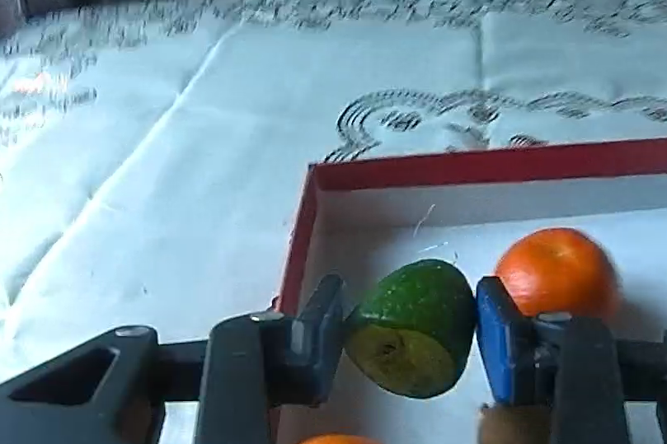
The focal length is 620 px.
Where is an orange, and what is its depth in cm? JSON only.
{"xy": [556, 270], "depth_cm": 19.2}
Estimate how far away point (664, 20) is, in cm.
49.0
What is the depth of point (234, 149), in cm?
33.2
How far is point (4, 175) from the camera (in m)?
0.316
